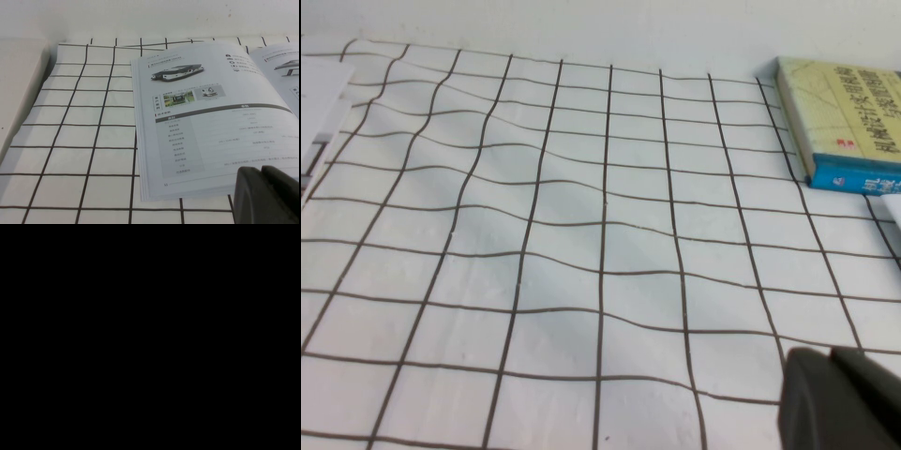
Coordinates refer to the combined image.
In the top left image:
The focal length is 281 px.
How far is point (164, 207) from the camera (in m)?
0.285
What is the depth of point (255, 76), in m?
0.441
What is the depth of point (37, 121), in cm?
39.6
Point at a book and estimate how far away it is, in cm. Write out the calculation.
Position in the image: (206, 121)
Edge pixels: (136, 124), (292, 112)
Span in the image = √((292 − 136)² + (124 − 112)²) = 156 px
Real span ≈ 20.9 cm
Distance from the camera = focal length × real span / span in the image = 281 × 20.9 / 156 = 37.6 cm
